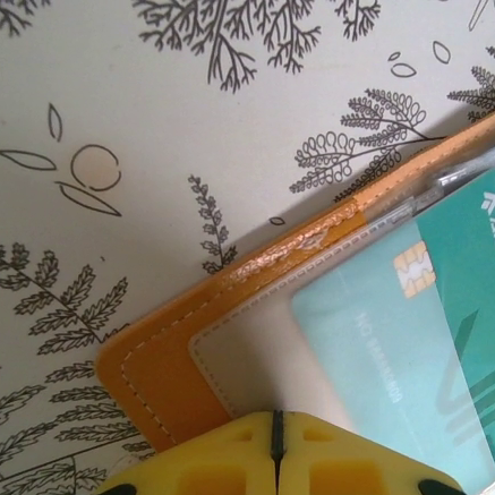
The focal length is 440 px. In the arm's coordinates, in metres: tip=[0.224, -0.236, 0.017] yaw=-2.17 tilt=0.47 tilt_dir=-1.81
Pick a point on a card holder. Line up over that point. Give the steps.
Card holder: at (155, 378)
Where the gripper would land: (265, 420)
Error right in the image ≈ -0.023 m
Error up in the image ≈ 0.018 m
Image right, in the arm's axes = (cos(yaw), sin(yaw)) = (cos(-2.17), sin(-2.17)) = (-0.564, -0.826)
Image up, in the arm's axes = (-sin(yaw), cos(yaw)) = (0.826, -0.564)
Move = error right · image right + error up · image up = -0.023 · (-0.564, -0.826) + 0.018 · (0.826, -0.564) = (0.028, 0.009) m
Goal = tip + move = (0.224, -0.236) + (0.028, 0.009) = (0.252, -0.227) m
Distance to move = √(0.028² + 0.009²) = 0.029 m
Lined up before the move (within 0.02 m)? 0.029 ≥ 0.02, so no
